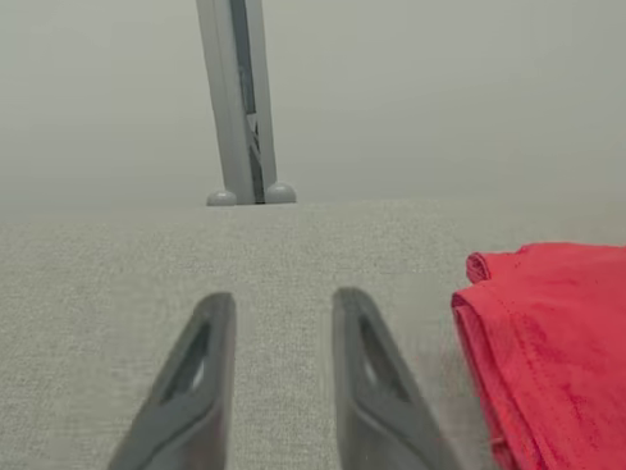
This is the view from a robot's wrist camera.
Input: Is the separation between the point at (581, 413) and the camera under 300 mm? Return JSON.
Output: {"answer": true}
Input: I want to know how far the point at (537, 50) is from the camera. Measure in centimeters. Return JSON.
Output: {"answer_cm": 72}
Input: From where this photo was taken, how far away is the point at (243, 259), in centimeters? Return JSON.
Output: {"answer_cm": 42}
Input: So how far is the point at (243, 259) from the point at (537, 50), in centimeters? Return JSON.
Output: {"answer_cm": 48}
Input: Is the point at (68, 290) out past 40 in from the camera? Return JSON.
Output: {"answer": false}
